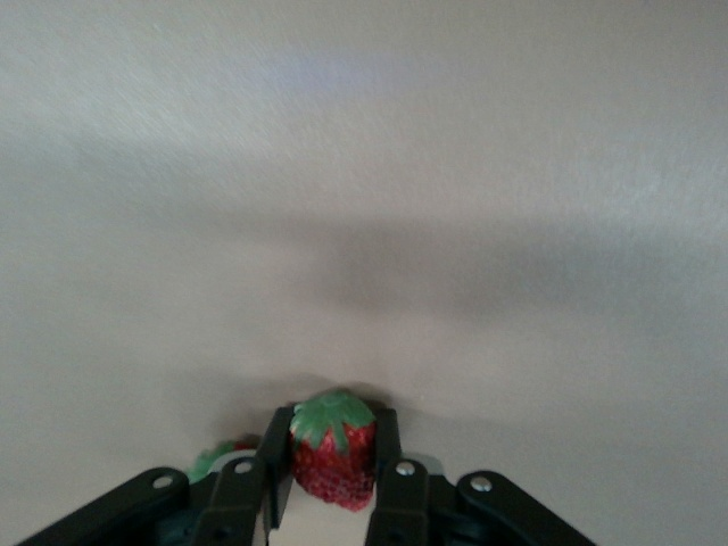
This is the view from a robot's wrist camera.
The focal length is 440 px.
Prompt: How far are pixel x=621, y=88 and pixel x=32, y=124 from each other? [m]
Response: roughly 0.187 m

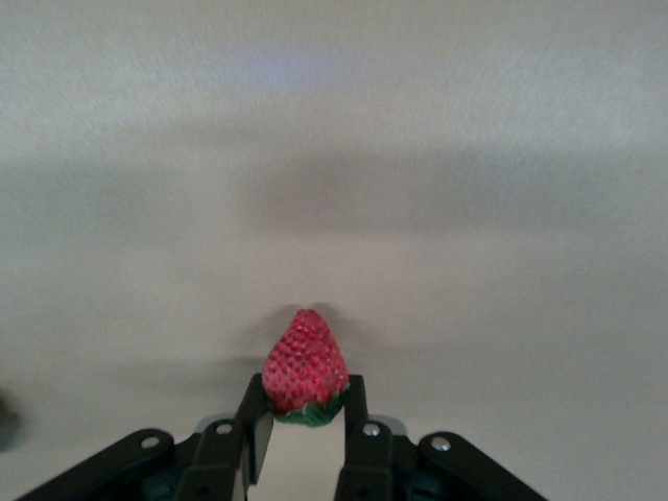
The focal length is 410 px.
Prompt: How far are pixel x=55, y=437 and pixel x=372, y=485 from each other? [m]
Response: roughly 0.151 m

